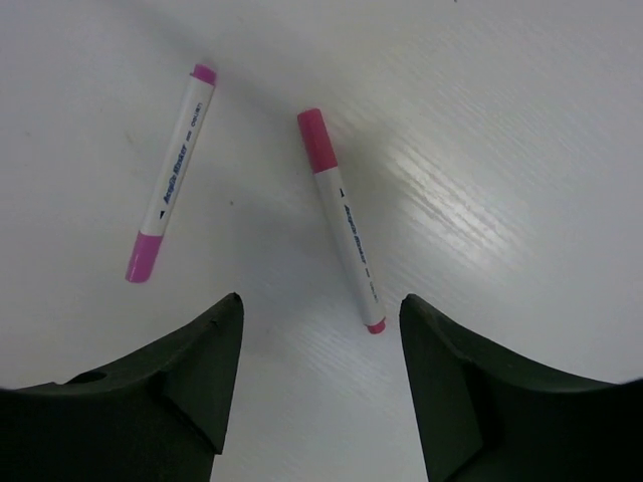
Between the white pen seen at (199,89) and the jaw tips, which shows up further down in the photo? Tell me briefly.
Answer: In the photo, the jaw tips appear further down.
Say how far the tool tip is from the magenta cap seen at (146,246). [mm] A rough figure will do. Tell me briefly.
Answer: About 118 mm from the magenta cap seen at (146,246).
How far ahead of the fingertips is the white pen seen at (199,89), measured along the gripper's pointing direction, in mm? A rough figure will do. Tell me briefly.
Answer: Around 105 mm to go.
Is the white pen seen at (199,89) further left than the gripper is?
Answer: yep
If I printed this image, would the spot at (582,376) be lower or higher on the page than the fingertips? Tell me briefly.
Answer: In the image, the spot at (582,376) appears lower than the fingertips.
